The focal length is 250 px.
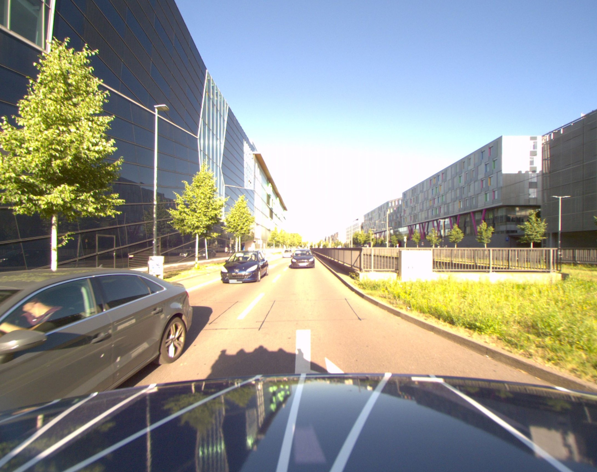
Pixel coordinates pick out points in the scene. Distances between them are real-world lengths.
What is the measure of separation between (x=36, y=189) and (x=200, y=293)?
5.52m

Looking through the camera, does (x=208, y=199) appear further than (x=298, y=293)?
Yes

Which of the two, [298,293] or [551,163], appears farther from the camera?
[551,163]

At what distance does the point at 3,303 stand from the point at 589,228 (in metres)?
61.7

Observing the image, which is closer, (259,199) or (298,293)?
(298,293)

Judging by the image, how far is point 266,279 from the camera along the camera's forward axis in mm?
13425

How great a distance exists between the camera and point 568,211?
42614 millimetres

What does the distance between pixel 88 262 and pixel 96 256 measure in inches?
24.3

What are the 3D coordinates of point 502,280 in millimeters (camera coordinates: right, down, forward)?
(8105, 1778, 9697)

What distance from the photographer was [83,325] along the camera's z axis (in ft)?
7.51

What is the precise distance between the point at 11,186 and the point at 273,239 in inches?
2140

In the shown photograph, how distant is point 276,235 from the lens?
198ft

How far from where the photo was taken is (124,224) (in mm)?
16543

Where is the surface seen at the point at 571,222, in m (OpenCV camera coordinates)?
(46.85, -2.22, 42.13)

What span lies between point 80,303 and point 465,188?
3452 inches

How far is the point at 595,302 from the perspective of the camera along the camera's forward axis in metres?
6.62

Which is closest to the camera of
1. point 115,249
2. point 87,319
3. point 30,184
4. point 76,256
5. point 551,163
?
point 87,319

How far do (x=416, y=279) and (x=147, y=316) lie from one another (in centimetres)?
895

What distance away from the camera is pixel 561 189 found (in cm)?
4401

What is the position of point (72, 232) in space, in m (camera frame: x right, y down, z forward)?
(-11.43, -0.16, 12.94)

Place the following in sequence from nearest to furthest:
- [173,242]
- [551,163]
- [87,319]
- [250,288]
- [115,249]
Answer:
[87,319]
[250,288]
[115,249]
[173,242]
[551,163]

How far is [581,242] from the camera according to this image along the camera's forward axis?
46664 mm

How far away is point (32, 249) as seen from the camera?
11.1m
